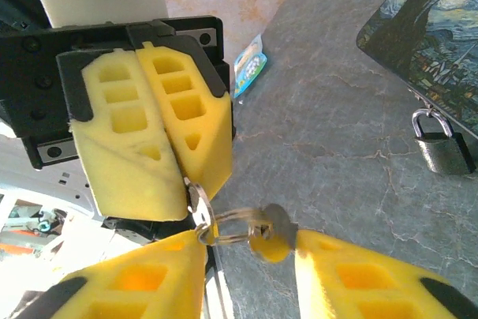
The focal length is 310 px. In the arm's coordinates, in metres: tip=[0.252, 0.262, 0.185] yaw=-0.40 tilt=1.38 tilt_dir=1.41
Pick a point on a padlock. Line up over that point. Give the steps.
Padlock: at (441, 148)
Spot straight below the gripper: (252, 244)
Offset right in the image ~ 0.029 m
Offset up in the image ~ 0.098 m
Image right, in the arm's axes = (cos(yaw), sin(yaw)) = (cos(-0.40), sin(-0.40)) = (0.921, -0.389)
Image up, in the arm's axes = (-sin(yaw), cos(yaw)) = (0.389, 0.921)
Move = offset right * image right + offset up * image up = 0.029 * (0.921, -0.389) + 0.098 * (0.389, 0.921) = (0.065, 0.079) m
Target = tip + move = (0.252, 0.262) + (0.065, 0.079) = (0.317, 0.341) m
Length of the move = sqrt(0.065**2 + 0.079**2) = 0.102 m
Lined up before moving (within 0.02 m)? 0.102 >= 0.02, so no
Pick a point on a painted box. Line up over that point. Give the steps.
Painted box: at (437, 28)
Spot straight below the gripper: (252, 244)
Offset right in the image ~ 0.074 m
Offset up in the image ~ 0.138 m
Image right, in the arm's axes = (cos(yaw), sin(yaw)) = (cos(-0.40), sin(-0.40)) = (0.921, -0.389)
Image up, in the arm's axes = (-sin(yaw), cos(yaw)) = (0.389, 0.921)
Move = offset right * image right + offset up * image up = 0.074 * (0.921, -0.389) + 0.138 * (0.389, 0.921) = (0.122, 0.098) m
Target = tip + move = (0.252, 0.262) + (0.122, 0.098) = (0.374, 0.360) m
Length of the move = sqrt(0.122**2 + 0.098**2) = 0.156 m
Lined up before moving (within 0.02 m)? 0.156 >= 0.02, so no
